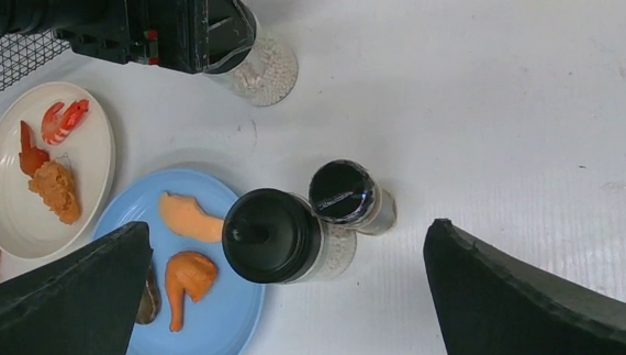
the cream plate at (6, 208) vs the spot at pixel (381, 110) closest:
The spot at pixel (381, 110)
